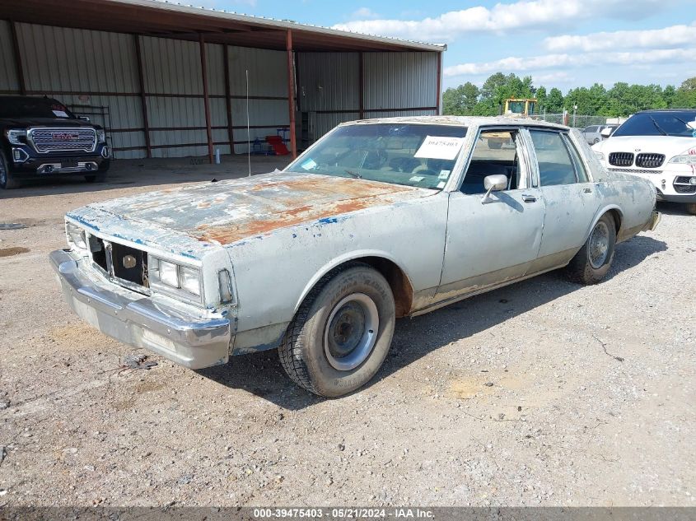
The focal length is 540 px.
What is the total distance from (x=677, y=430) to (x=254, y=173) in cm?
1409

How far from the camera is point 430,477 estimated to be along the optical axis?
2547 millimetres

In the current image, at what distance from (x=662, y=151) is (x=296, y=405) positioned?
8323 millimetres

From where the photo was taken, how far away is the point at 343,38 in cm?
1798

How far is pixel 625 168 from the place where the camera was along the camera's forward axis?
9.29 meters

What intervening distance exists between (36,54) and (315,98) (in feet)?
39.7

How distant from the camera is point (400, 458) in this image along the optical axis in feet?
8.82

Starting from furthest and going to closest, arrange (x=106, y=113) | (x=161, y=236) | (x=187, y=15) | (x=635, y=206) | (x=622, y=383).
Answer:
(x=106, y=113) → (x=187, y=15) → (x=635, y=206) → (x=622, y=383) → (x=161, y=236)

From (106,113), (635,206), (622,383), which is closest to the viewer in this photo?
(622,383)

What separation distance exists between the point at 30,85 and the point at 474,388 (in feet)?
61.8

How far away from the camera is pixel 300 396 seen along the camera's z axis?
326 centimetres

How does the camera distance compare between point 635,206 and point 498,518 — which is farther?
point 635,206

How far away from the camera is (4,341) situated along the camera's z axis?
3893mm

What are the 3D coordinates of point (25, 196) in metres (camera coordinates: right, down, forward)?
(-6.34, -1.26, 10.66)

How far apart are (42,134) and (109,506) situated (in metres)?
10.8

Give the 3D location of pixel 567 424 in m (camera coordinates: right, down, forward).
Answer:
(1.21, 0.91, 3.00)

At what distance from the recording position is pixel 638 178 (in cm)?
578

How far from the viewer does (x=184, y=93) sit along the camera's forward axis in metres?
21.6

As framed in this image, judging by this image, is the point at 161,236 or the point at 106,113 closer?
the point at 161,236

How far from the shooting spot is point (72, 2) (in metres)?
12.6

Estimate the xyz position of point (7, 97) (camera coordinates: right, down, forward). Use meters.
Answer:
(-7.48, -3.58, 11.91)

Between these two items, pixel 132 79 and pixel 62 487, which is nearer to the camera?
pixel 62 487

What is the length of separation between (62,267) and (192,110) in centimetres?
2017
